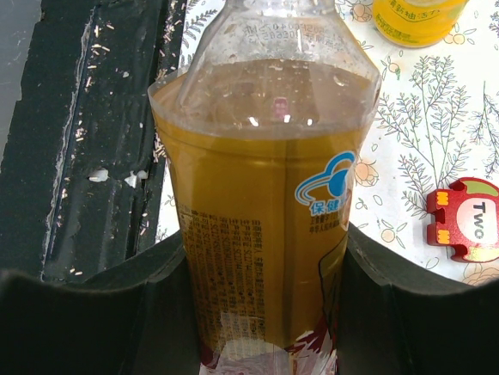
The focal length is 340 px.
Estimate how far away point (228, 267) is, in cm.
8.5
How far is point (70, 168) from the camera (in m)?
0.273
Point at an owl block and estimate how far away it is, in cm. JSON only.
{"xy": [489, 224], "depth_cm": 21.3}
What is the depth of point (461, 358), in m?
0.043
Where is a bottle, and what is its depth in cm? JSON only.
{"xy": [264, 123], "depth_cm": 6.7}
